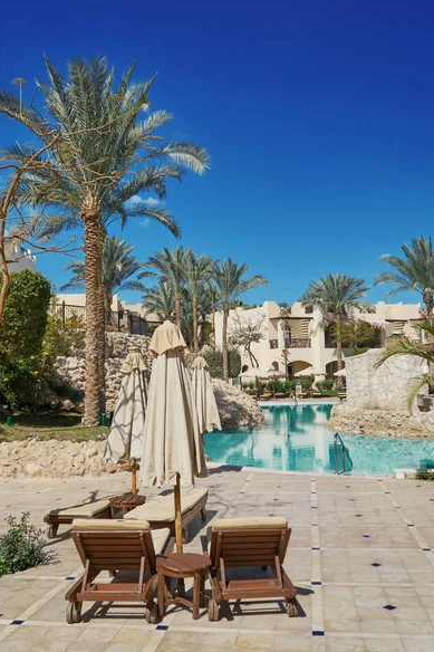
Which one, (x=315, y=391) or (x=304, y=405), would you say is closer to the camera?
(x=304, y=405)

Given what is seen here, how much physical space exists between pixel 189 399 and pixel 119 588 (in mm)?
2070

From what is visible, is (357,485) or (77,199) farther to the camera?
(77,199)

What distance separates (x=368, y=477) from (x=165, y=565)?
786 cm

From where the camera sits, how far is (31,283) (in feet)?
58.9

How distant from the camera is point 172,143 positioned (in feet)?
61.5

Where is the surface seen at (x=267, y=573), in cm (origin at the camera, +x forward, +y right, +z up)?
(629, 57, -279)

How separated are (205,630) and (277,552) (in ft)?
3.07

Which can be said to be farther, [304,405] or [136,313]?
[136,313]

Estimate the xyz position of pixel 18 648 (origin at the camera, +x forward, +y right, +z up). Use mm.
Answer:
(4509, -1601, -2595)

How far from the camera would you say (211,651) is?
441 centimetres

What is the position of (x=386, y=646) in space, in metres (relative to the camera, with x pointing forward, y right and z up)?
(4.40, 1.34, -2.53)

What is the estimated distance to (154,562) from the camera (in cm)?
528

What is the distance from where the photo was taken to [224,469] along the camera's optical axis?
13.3 meters

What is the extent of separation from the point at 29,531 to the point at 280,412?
28.1m

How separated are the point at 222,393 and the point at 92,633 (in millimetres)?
24772

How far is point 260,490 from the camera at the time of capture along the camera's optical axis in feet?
35.5

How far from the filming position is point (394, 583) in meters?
5.80

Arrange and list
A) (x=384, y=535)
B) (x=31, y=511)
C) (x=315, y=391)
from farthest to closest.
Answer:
(x=315, y=391), (x=31, y=511), (x=384, y=535)

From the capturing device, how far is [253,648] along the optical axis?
4.43 metres

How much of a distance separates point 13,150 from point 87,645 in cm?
1487

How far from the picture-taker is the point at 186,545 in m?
7.39

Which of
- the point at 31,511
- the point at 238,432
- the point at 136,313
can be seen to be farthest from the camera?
the point at 136,313
